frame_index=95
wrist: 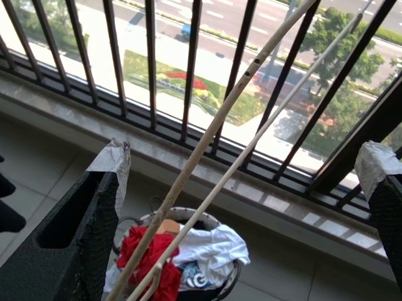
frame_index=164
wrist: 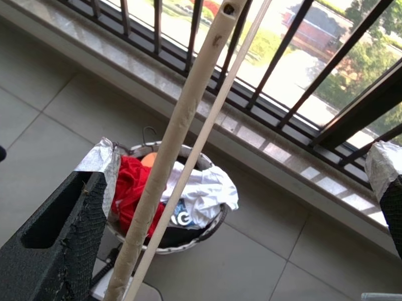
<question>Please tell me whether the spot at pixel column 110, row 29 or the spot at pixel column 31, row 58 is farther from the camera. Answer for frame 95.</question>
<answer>My answer is the spot at pixel column 31, row 58.</answer>
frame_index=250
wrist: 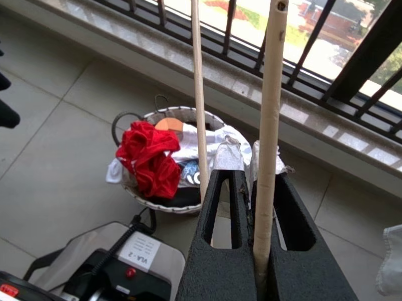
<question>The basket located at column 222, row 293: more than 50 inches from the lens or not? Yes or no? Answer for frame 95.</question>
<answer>no</answer>
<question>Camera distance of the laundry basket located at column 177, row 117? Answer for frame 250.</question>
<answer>The camera is 44 inches from the laundry basket located at column 177, row 117.</answer>
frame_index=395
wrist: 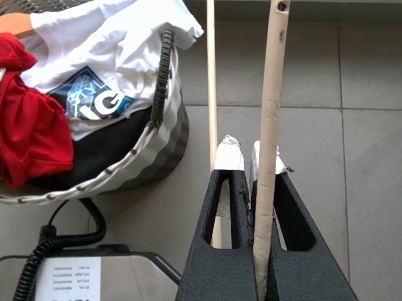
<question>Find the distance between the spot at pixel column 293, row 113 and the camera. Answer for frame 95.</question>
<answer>Close to 37 inches.</answer>
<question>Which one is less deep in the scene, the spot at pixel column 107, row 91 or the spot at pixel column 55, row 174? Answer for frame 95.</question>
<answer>The spot at pixel column 107, row 91 is the nearer one.</answer>
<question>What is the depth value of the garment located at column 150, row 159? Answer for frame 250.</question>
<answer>That's 37 inches.</answer>
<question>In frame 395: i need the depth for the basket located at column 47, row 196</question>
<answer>I'd say 17 inches.</answer>
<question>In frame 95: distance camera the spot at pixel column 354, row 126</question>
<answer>Depth: 36 inches.</answer>
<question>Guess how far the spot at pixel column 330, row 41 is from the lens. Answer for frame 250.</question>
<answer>That's 37 inches.</answer>
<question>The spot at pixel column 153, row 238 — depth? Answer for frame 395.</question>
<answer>The spot at pixel column 153, row 238 sits about 29 inches away.</answer>
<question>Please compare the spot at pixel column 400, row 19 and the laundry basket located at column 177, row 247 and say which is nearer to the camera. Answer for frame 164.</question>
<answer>The spot at pixel column 400, row 19 sits closer.</answer>
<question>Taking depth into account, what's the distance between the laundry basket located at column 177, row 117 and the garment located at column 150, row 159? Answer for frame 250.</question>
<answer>About 9 inches apart.</answer>
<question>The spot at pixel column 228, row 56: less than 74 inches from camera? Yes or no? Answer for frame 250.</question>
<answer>yes</answer>
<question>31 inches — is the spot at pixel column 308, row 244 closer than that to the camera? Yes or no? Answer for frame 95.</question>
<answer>no</answer>
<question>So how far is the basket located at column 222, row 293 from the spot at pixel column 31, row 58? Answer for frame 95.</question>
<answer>Around 43 inches.</answer>
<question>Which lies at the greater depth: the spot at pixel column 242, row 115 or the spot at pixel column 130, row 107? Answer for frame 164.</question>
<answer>I'd go with the spot at pixel column 130, row 107.</answer>
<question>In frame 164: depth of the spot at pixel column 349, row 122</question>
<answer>Around 37 inches.</answer>
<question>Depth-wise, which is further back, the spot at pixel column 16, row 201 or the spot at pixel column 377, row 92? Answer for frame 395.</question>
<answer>Looks like the spot at pixel column 377, row 92.</answer>
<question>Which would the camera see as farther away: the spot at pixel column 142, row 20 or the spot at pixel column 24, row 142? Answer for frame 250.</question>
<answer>The spot at pixel column 24, row 142, by depth.</answer>
